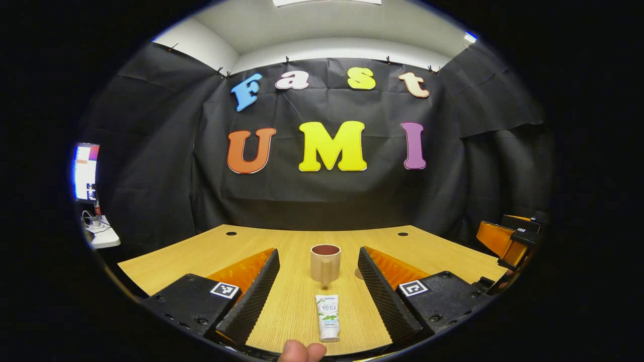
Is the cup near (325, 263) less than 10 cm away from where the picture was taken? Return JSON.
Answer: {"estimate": false}
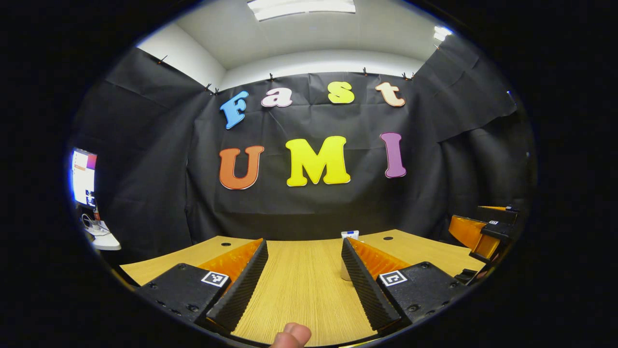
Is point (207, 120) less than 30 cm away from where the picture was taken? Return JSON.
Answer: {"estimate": false}
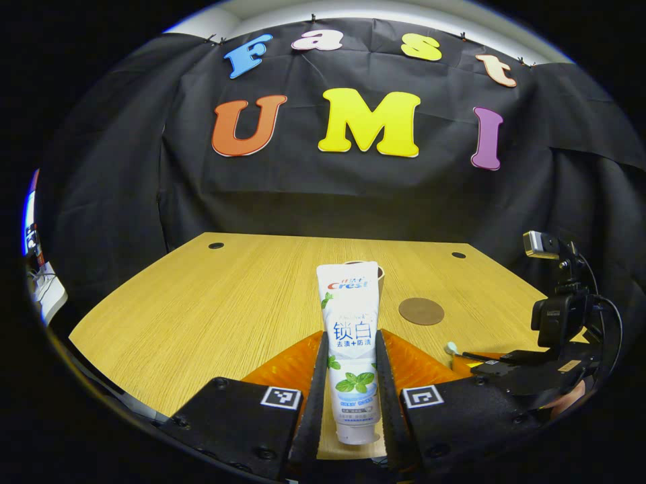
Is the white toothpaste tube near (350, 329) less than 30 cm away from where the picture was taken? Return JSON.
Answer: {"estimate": true}
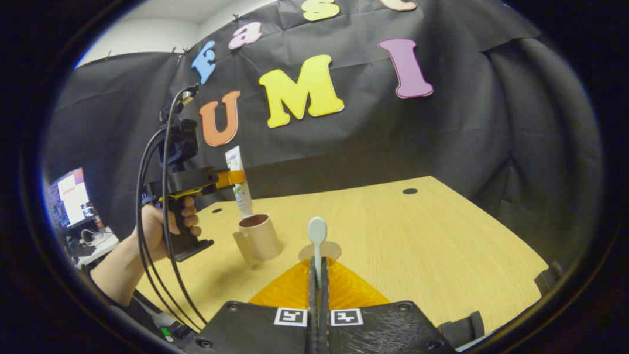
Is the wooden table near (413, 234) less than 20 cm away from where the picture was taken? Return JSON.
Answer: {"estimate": false}
